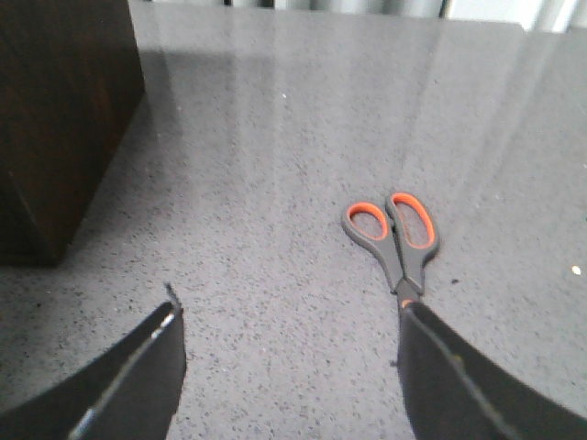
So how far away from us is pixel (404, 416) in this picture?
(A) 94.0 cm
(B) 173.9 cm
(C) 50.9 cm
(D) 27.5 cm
(D) 27.5 cm
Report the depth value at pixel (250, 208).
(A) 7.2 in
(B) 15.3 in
(B) 15.3 in
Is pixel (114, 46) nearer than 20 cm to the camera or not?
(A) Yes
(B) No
(B) No
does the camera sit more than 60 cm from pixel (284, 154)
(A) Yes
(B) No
(B) No
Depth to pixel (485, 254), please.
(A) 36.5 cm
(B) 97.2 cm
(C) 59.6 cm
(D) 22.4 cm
(A) 36.5 cm
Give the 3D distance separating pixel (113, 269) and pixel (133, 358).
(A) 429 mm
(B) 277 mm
(B) 277 mm
